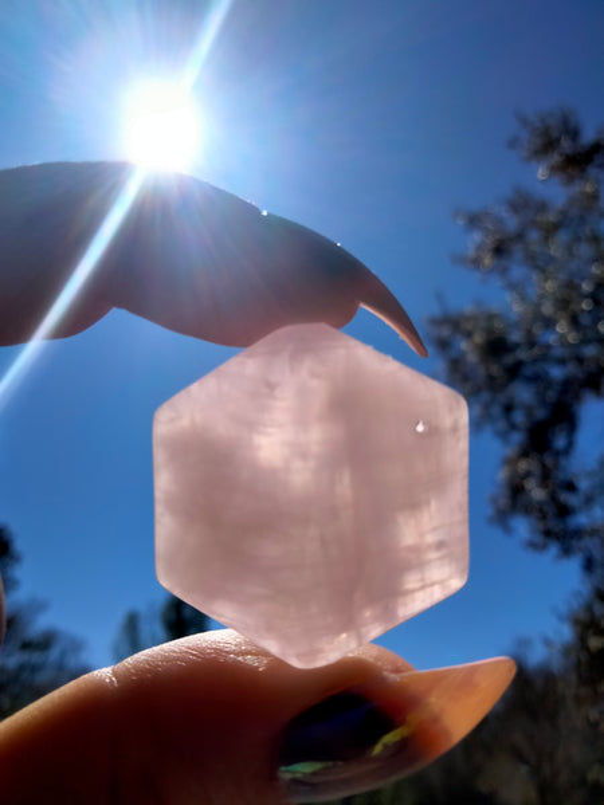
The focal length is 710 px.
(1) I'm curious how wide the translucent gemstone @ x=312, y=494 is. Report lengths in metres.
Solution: 0.030 m
